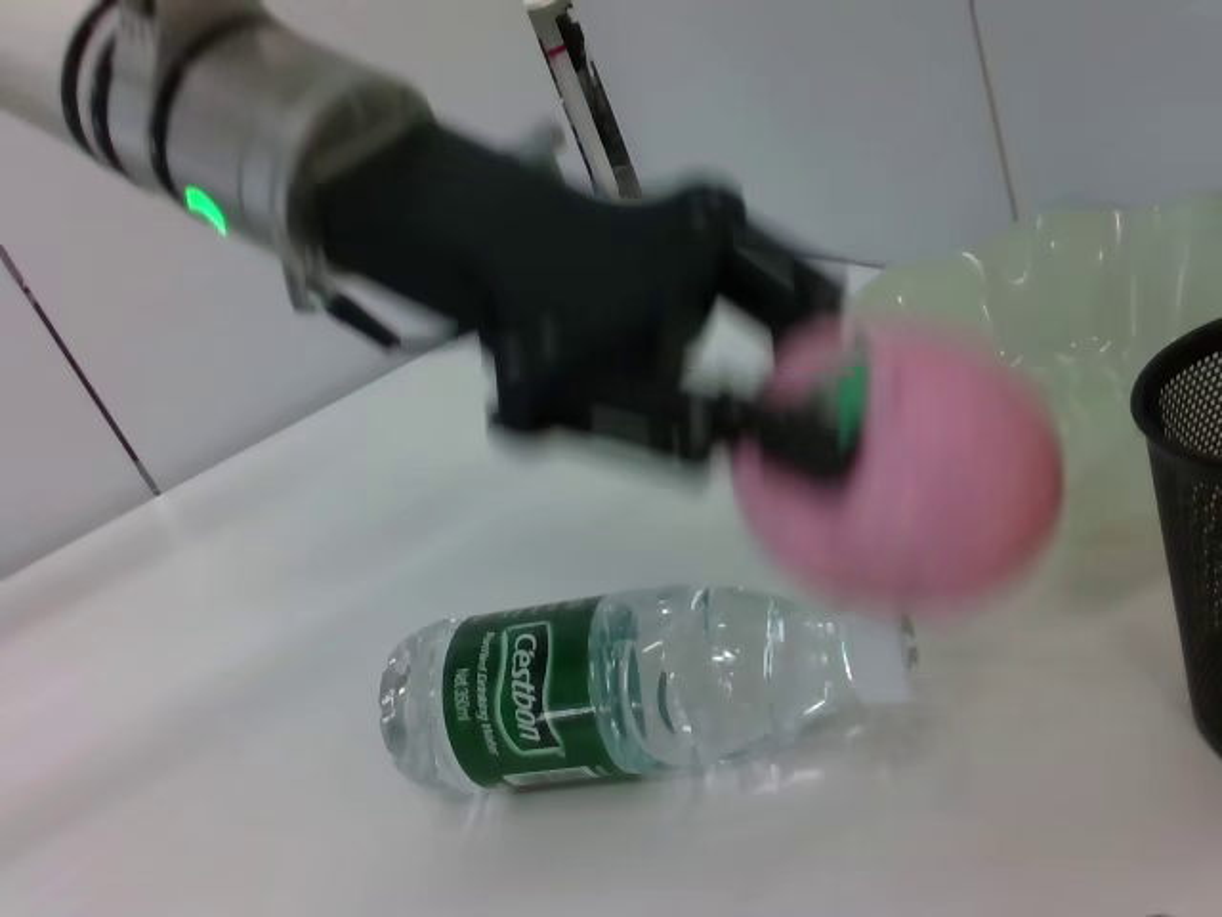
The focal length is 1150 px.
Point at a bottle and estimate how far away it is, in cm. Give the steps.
Pixel: (652, 682)
Edges: (382, 709), (916, 656)
Apparent size = sqrt((916 - 382)^2 + (709 - 656)^2) = 537 px
Actual size: about 18.1 cm
Distance = focal length * actual size / apparent size = 1150 * 18.1 / 537 = 38.8 cm
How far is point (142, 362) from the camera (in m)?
0.804
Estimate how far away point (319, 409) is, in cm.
87.4
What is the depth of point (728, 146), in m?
0.788
